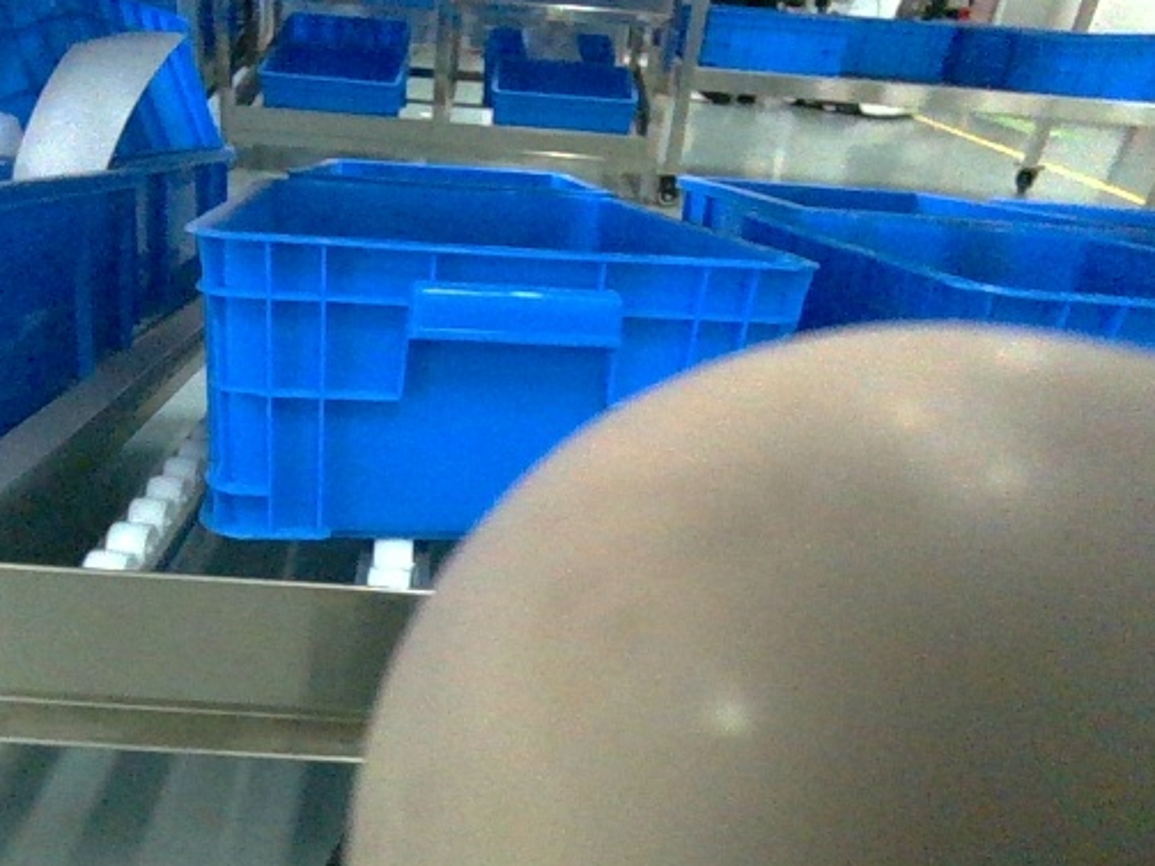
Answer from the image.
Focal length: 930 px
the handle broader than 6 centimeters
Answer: No.
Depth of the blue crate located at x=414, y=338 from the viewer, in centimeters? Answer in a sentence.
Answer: Along the camera's viewing axis, the blue crate located at x=414, y=338 is 44.0 centimeters out.
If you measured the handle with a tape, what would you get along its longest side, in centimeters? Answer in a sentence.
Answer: End to end, the handle spans about 10.6 centimeters.
